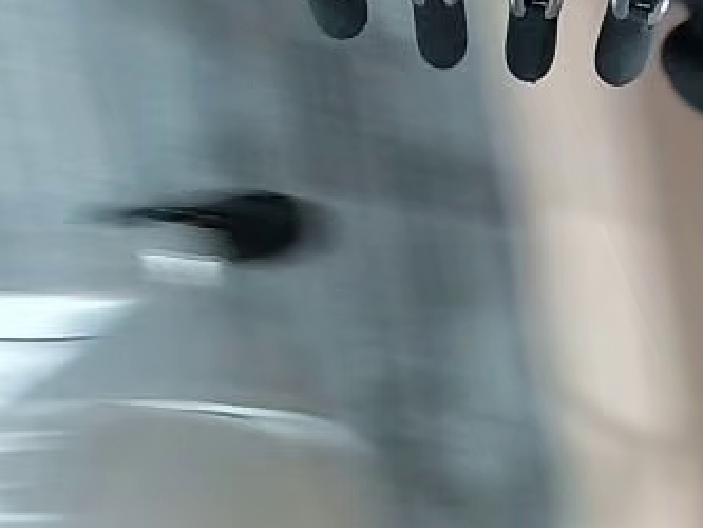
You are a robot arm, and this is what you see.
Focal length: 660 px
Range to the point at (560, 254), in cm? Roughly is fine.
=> Somewhere near 65 centimetres.
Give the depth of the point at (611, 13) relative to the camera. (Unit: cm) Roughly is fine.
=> About 15 centimetres from the camera.
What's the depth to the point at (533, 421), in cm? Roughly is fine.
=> About 70 centimetres from the camera.
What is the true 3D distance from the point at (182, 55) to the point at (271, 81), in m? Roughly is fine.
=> ~0.08 metres
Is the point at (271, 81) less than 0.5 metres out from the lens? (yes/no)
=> No
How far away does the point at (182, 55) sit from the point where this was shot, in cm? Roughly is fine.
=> The camera is 63 centimetres from the point at (182, 55).
